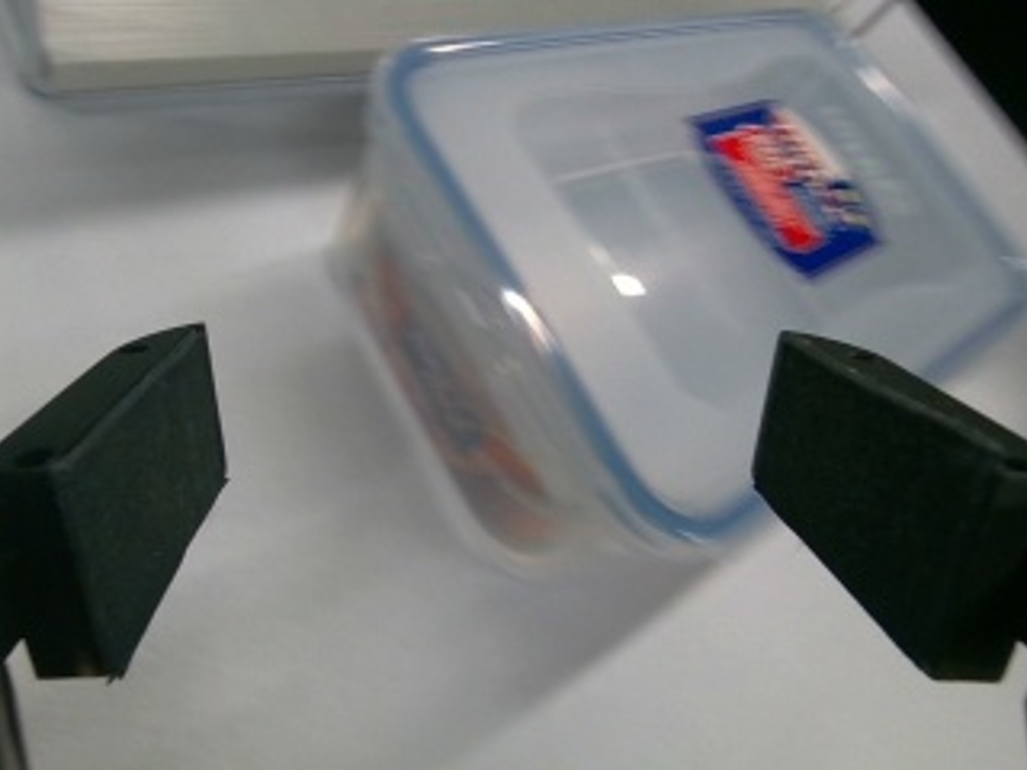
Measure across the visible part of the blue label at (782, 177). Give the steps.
Actual span ≈ 4.9 cm
Edge pixels: (729, 110), (847, 258)
Apparent span = sqrt((847 - 729)^2 + (258 - 110)^2) = 189 px
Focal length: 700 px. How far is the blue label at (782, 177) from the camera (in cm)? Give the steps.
Depth = focal length * actual span / apparent span = 700 * 4.9 / 189 = 18.1 cm
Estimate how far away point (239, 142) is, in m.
0.207
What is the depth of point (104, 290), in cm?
17.2
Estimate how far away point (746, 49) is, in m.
0.198
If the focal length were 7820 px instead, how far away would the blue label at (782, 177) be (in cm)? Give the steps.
Depth = focal length * actual span / apparent span = 7820 * 4.9 / 189 = 202.7 cm
